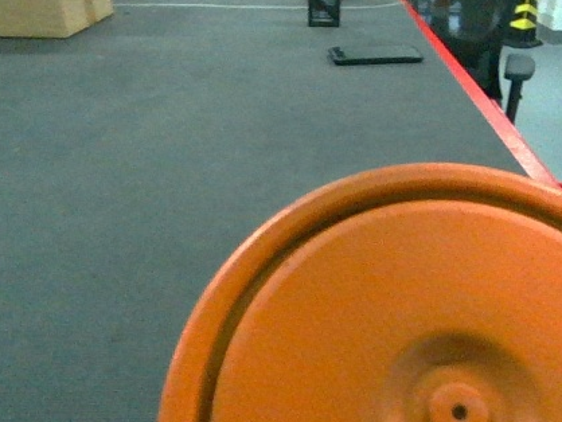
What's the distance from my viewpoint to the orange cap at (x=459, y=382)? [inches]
around 4in
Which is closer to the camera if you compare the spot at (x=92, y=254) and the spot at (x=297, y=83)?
the spot at (x=92, y=254)
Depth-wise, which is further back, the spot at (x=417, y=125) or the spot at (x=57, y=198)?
the spot at (x=417, y=125)
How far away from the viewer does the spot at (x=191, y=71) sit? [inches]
around 38in
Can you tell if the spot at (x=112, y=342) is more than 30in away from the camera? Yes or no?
no
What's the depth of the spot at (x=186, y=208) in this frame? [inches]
around 22in
